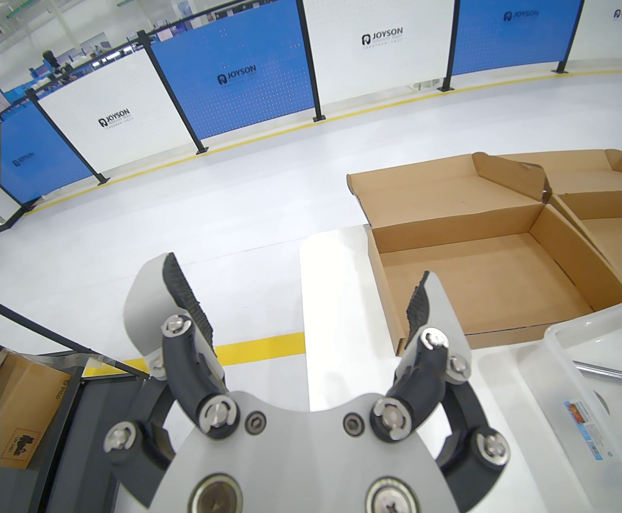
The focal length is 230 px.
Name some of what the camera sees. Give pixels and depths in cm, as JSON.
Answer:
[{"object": "white fence panels", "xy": [116, 104], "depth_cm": 237.2}]

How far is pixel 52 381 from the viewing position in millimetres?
696

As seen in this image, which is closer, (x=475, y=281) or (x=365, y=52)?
(x=475, y=281)

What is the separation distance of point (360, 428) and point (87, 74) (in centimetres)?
360.7

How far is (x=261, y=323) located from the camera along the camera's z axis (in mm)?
1178

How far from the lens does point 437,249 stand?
44.2cm

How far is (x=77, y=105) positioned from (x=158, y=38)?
1.134 m

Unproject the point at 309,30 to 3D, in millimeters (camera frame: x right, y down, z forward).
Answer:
(61, -2197, 2076)

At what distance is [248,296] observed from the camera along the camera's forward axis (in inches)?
51.19

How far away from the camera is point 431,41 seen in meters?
2.126

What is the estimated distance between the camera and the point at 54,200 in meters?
2.870

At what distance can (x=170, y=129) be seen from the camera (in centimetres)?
269.5

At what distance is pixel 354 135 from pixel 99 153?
2.991 meters

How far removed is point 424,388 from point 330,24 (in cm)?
301.2

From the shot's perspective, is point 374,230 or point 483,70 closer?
point 374,230

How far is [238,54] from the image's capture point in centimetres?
224.2

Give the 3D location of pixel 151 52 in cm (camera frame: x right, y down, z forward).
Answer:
(-151.8, -211.0, 215.3)

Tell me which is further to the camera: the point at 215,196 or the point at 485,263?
the point at 215,196
